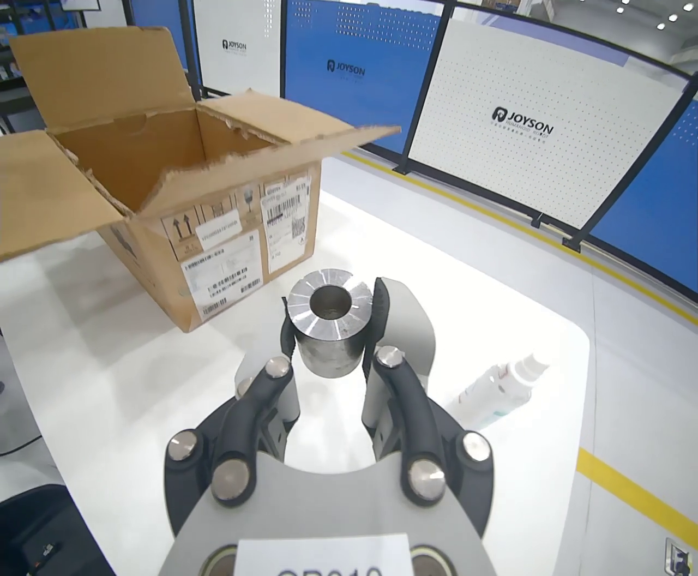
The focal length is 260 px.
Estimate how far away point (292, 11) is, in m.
2.093
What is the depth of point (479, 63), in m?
1.705
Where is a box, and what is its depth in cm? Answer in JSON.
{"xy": [204, 197], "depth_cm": 22.8}
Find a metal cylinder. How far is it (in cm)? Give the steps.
Pixel: (330, 303)
Edges: (329, 269), (329, 377)
Apparent span = 377 − 269 = 108 px
True span ≈ 5.3 cm
Depth = focal length × true span / apparent span = 260 × 5.3 / 108 = 12.8 cm
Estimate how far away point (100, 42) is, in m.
0.334
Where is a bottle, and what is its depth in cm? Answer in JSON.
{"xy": [505, 387], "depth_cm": 21.0}
